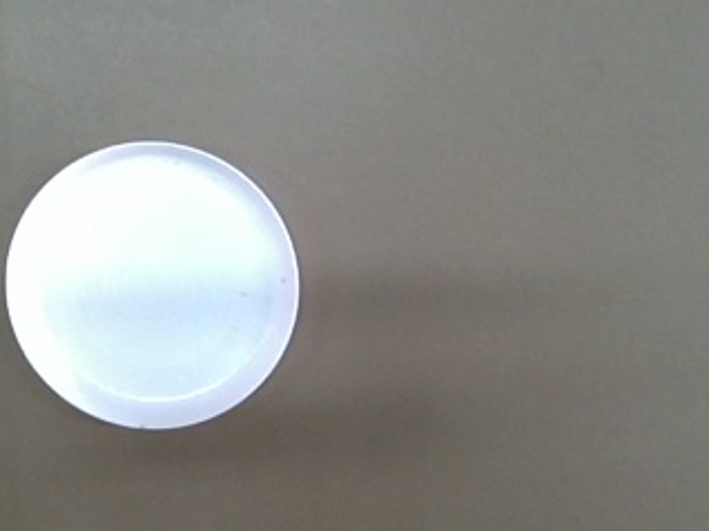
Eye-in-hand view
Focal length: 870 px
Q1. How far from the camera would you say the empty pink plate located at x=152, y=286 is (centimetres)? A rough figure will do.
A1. 55 cm

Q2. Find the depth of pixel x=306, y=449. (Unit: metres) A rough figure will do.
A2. 0.58 m

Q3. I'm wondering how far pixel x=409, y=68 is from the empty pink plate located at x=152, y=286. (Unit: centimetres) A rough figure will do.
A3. 21 cm

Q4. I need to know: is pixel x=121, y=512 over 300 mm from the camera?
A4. Yes

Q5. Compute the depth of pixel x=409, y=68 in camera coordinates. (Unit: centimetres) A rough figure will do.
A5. 56 cm

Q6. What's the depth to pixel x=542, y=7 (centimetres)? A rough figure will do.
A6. 56 cm

